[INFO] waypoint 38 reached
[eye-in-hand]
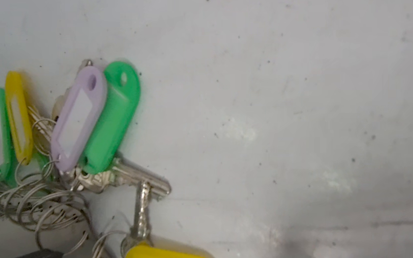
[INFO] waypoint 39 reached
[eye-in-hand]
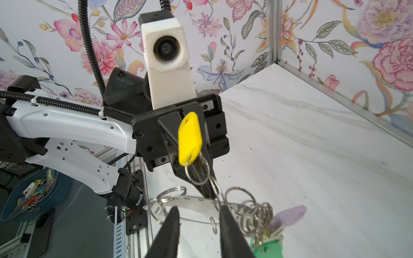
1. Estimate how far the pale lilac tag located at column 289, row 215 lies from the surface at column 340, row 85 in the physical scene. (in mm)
451 millimetres.
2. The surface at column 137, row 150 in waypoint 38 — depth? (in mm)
145 millimetres.
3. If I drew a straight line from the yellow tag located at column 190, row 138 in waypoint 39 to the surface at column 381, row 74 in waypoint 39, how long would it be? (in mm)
598 millimetres.
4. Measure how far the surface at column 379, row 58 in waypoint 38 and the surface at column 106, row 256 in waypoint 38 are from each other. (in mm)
142 millimetres.
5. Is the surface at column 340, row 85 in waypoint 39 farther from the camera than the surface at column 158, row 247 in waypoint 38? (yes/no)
Yes.
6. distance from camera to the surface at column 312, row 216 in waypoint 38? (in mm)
100 millimetres.
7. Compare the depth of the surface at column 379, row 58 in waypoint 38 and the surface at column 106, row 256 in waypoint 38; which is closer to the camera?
The surface at column 379, row 58 in waypoint 38.
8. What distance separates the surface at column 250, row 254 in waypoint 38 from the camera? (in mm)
116 millimetres.
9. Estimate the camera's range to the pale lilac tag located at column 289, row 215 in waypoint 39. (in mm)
410 millimetres.
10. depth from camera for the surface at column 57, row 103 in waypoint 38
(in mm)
175 millimetres.
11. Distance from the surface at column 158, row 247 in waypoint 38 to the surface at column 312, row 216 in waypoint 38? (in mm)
71 millimetres.
